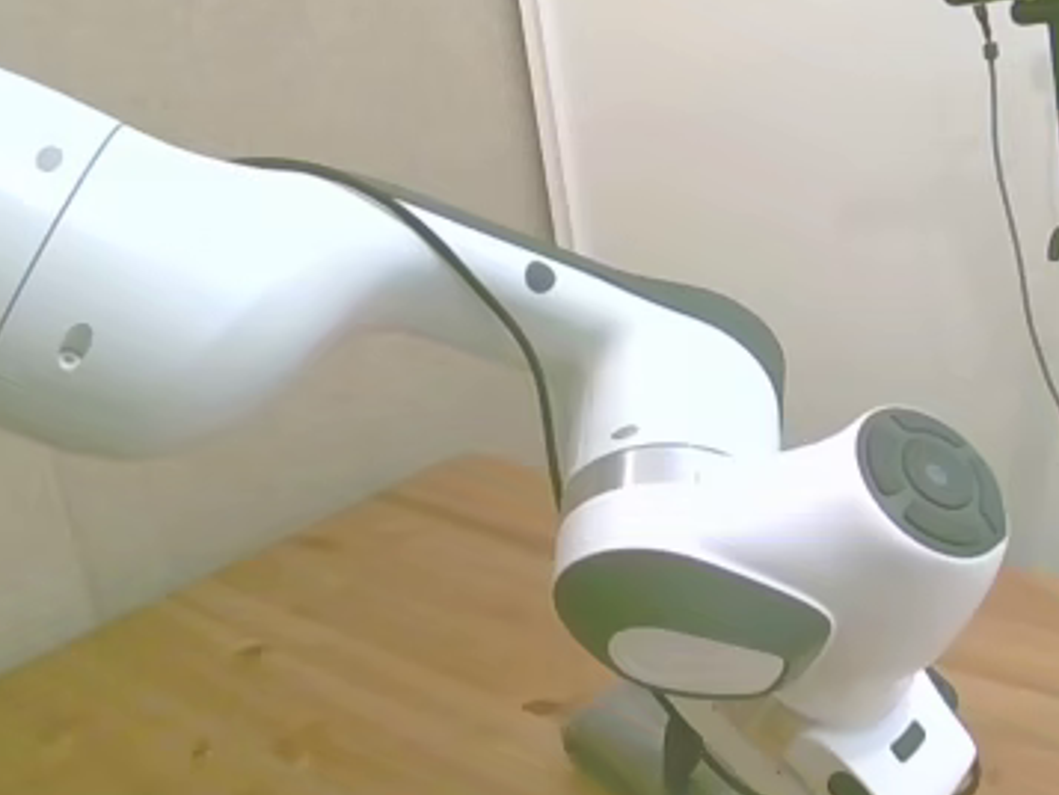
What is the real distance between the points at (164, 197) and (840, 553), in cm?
26.8
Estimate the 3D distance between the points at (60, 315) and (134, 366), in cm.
2.5
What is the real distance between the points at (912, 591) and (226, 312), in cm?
26.6
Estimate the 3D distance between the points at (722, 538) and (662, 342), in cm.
10.1
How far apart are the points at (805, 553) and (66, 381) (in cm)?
26.1
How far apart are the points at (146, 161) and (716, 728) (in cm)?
40.5
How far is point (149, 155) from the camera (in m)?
0.377
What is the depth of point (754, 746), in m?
0.592
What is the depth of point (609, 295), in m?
0.513
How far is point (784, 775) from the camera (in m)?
0.584
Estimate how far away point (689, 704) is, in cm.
61.8
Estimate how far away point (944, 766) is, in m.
0.531
